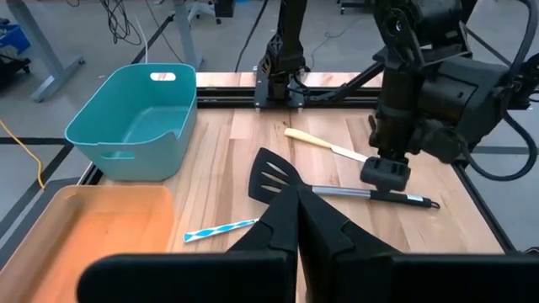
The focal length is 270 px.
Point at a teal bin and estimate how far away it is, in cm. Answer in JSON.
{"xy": [130, 130], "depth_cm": 63.8}
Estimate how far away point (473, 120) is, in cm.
27.2
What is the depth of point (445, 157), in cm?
32.8
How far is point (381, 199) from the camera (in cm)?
49.3
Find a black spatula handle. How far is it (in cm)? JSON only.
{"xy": [413, 200], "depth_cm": 48.4}
